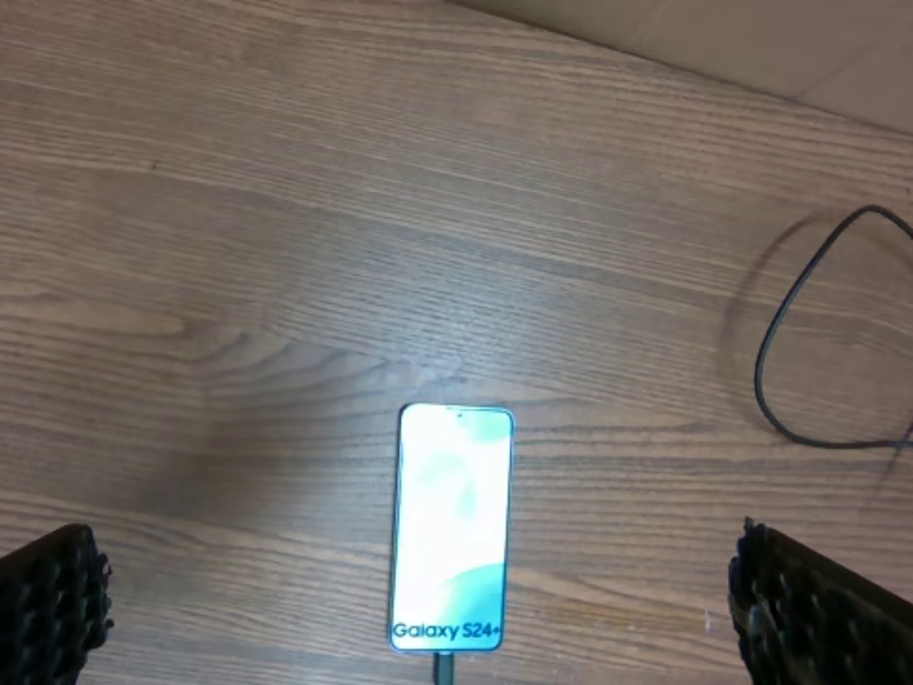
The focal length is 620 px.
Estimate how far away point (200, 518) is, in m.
0.383
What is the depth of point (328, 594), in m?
0.393
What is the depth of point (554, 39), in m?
0.440
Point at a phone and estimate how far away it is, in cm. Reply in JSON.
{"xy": [457, 438], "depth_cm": 40.4}
